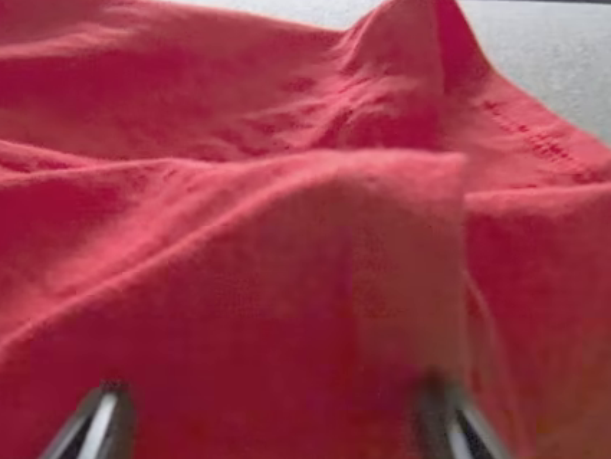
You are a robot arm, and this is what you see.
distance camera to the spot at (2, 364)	10.7 centimeters
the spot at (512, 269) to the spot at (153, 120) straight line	9.5 centimeters
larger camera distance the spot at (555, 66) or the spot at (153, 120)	the spot at (555, 66)
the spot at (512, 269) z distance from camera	13.0 centimeters
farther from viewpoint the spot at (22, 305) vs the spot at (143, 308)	the spot at (22, 305)
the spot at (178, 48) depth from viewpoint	18.8 centimeters
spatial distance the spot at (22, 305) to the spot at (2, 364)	2.6 centimeters
